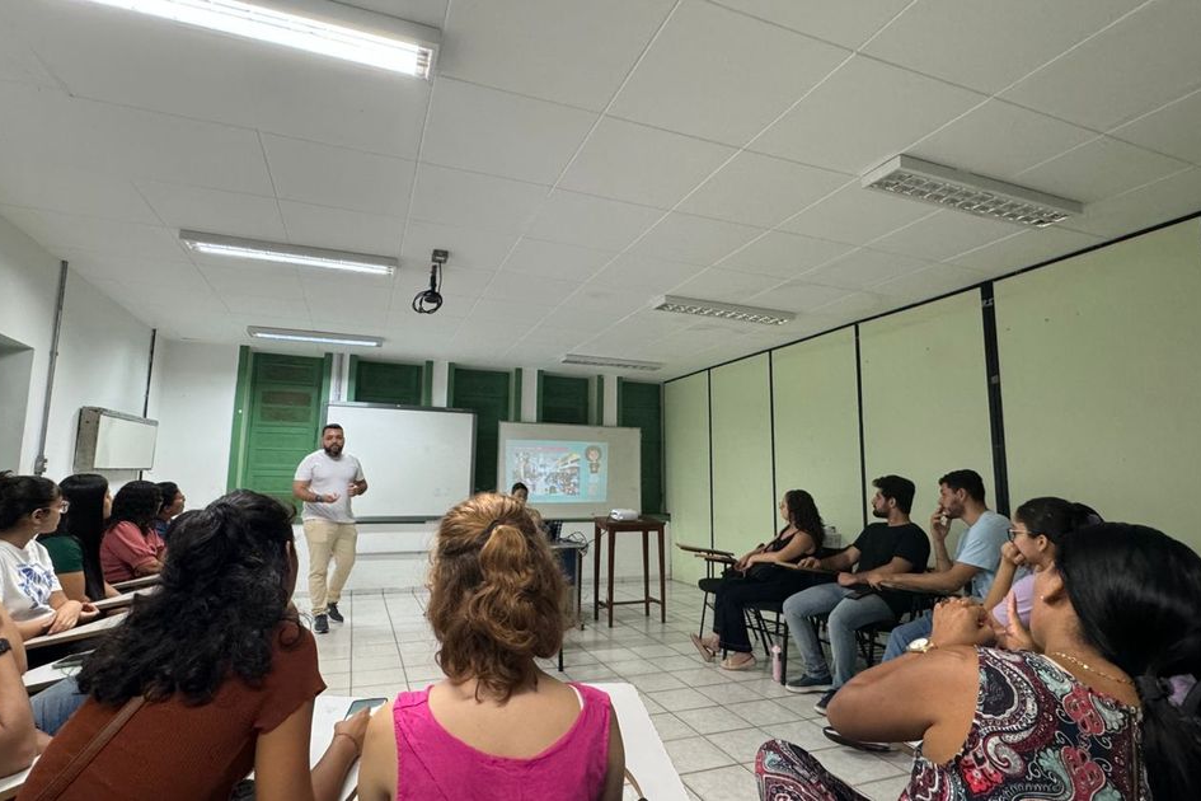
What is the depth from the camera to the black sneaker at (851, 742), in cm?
284.0
